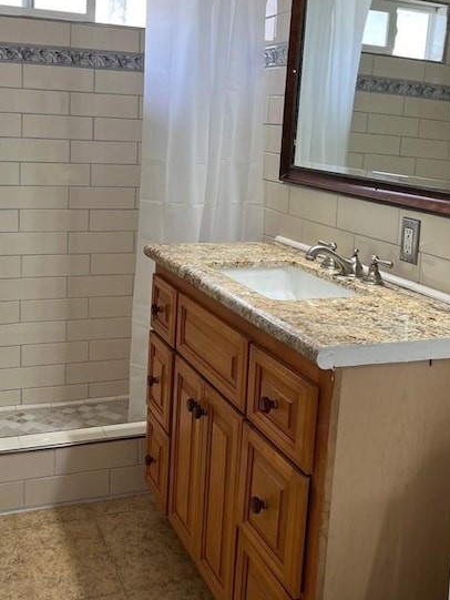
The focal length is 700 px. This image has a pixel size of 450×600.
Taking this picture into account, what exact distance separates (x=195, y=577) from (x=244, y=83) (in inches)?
66.6

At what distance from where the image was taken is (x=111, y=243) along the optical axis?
3.25 meters

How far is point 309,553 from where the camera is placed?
1.46 m

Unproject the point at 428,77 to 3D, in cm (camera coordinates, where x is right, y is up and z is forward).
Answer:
(53, 58, 180)

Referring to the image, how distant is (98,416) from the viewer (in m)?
3.21

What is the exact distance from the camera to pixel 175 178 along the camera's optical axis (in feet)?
8.34

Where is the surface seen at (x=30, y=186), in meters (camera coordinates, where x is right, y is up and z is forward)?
(-0.87, 0.51, 3.07)

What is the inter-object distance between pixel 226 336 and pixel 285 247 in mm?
727

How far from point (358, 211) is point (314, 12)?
719 mm

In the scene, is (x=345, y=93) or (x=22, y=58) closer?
(x=345, y=93)

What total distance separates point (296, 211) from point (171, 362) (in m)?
0.70

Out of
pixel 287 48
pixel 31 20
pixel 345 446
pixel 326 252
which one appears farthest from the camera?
pixel 31 20

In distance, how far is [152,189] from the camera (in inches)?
100

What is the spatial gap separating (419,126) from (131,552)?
62.6 inches

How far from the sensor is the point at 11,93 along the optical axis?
294cm

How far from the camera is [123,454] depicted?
2.60 metres

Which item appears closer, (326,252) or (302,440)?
(302,440)

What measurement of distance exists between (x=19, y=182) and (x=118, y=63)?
702mm

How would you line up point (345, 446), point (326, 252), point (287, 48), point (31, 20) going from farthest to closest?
point (31, 20) > point (287, 48) > point (326, 252) > point (345, 446)

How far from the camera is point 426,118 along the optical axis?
1.81 metres

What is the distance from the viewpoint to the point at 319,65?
7.37 feet

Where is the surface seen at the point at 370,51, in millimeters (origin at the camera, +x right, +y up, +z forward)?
(429, 730, 2021)
